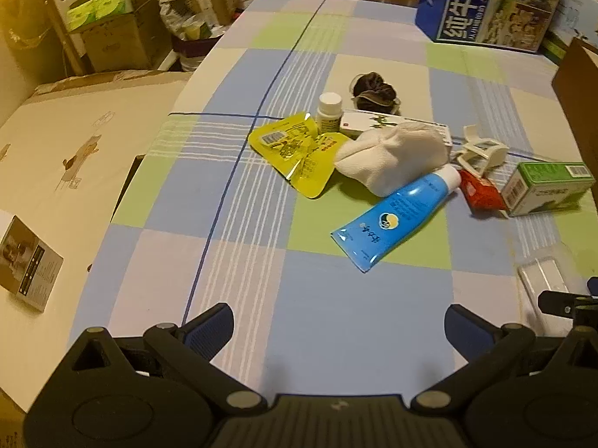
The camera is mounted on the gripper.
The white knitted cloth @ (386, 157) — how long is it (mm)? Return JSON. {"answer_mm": 89}
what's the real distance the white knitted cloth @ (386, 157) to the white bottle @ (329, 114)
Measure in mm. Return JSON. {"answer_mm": 101}
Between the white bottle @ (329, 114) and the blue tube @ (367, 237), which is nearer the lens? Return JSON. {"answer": "blue tube"}
